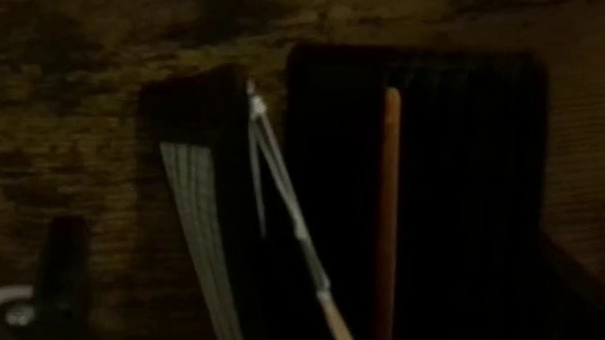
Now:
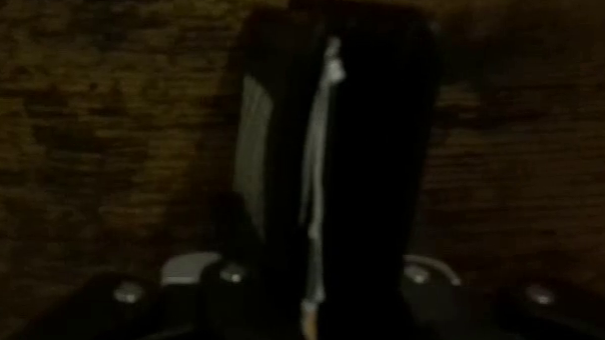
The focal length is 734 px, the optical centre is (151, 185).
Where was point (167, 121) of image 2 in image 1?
[122, 176]
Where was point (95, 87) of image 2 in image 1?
[56, 148]
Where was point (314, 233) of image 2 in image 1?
moved
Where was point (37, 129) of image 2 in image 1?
[6, 188]
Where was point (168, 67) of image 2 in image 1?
[120, 128]
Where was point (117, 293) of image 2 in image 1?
on the gripper
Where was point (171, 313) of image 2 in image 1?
on the gripper
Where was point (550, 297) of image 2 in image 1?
on the gripper
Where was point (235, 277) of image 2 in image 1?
on the gripper
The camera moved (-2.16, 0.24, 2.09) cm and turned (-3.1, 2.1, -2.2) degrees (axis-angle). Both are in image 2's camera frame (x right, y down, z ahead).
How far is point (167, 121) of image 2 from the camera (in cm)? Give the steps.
In image 1: (122, 176)
Lens distortion: small
Without the rotation = (122, 176) rotated by (3.1, -2.1, 2.2) degrees = (96, 135)
Parallax in x = 96 - 167 = -71 px
Pixels from centre = 96 - 151 = -55 px
Depth = (focal length · move right - pixels from centre · move ahead) / parallax = (734 · (-2.16) - (-55) · 2.09) / (-71) = (-1585.44 - (-114.95)) / (-71) = -1470.49 / (-71) = 20.7 cm
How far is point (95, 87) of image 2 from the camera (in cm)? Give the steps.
In image 1: (56, 148)
Lens distortion: small
Without the rotation = (56, 148) rotated by (3.1, -2.1, 2.2) degrees = (30, 104)
Parallax in x = 30 - 95 = -65 px
Pixels from centre = 30 - 151 = -121 px
Depth = (focal length · move right - pixels from centre · move ahead) / parallax = (734 · (-2.16) - (-121) · 2.09) / (-65) = (-1585.44 - (-252.89)) / (-65) = -1332.55 / (-65) = 20.5 cm
